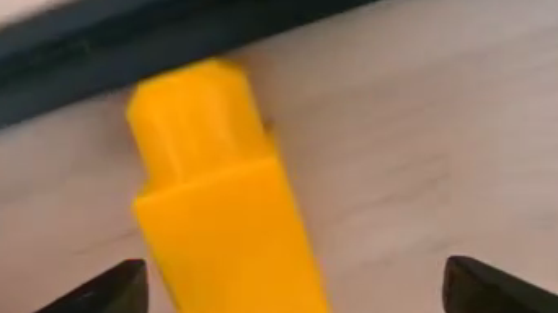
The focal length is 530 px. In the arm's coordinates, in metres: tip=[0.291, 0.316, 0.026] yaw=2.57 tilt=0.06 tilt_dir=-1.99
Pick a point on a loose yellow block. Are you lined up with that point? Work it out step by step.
Loose yellow block: pixel (216, 211)
Where the gripper would land: (294, 283)
Gap right in the image ≈ -0.016 m
Gap up in the image ≈ 0.016 m
Image right, in the arm's axes = (cos(yaw), sin(yaw)) = (cos(2.57), sin(2.57)) = (-0.841, 0.541)
Image up, in the arm's axes = (-sin(yaw), cos(yaw)) = (-0.541, -0.841)
Move = gap right · image right + gap up · image up = -0.016 · (-0.841, 0.541) + 0.016 · (-0.541, -0.841) = (0.005, -0.022) m
New position = tip + move = (0.291, 0.316) + (0.005, -0.022) = (0.296, 0.294) m
Distance to move = √(0.005² + (-0.022)²) = 0.023 m
Lined up (within 0.02 m)? 0.023 ≥ 0.02, so no
